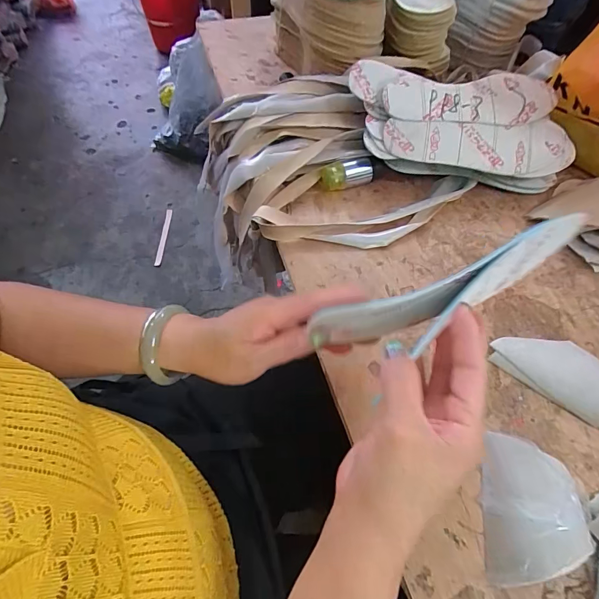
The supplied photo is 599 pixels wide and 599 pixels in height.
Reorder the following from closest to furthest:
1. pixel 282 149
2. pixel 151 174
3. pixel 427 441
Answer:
pixel 427 441, pixel 282 149, pixel 151 174

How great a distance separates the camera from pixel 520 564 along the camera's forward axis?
0.909 ft

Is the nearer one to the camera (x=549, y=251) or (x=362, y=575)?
(x=362, y=575)

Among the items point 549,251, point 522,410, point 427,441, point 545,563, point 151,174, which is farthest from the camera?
point 151,174

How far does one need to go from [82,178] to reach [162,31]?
1.202m

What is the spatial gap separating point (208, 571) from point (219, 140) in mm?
537

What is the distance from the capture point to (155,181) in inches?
59.29

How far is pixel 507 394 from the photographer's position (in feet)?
1.174

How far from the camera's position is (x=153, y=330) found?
340 millimetres

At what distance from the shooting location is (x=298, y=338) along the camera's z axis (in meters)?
0.290

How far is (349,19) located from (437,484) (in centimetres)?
54.0

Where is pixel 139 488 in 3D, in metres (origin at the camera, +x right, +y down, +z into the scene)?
(-0.113, 0.132, 0.277)

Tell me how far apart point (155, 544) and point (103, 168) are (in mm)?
1643

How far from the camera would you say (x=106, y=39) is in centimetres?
217.9

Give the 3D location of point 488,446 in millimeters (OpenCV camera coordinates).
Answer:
(157, 122, 329)

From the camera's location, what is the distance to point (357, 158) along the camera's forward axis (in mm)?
476

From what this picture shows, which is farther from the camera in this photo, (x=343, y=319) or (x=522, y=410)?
(x=522, y=410)

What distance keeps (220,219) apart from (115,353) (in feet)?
0.917

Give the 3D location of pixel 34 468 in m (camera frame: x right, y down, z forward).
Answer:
(-0.134, 0.084, 0.197)

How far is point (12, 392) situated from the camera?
208 mm

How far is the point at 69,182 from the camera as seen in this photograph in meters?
1.522

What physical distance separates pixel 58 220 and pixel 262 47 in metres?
1.149

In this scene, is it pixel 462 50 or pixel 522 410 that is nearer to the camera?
pixel 522 410
